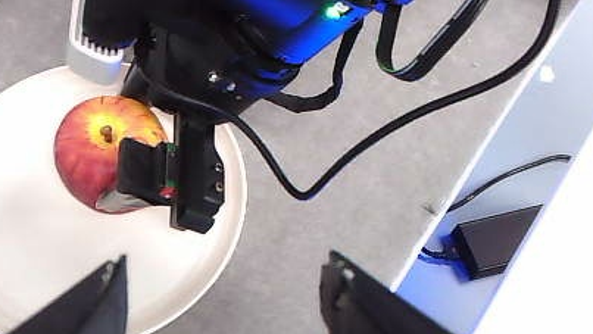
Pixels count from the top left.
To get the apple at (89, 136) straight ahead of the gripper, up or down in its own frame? Down
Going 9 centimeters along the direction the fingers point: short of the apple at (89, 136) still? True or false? True
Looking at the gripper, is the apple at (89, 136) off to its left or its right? Left
